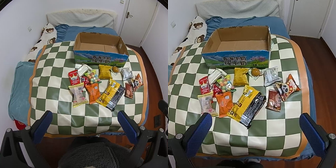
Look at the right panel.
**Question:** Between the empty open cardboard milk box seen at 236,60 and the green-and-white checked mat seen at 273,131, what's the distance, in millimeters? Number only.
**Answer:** 382

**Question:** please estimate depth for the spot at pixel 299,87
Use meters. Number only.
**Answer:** 0.496

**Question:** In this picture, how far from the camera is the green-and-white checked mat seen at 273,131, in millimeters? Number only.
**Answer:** 433

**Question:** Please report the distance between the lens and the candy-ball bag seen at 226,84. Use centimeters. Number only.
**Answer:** 53.7

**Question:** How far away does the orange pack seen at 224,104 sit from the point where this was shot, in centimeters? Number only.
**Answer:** 49.9

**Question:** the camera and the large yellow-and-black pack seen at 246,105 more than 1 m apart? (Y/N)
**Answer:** N.

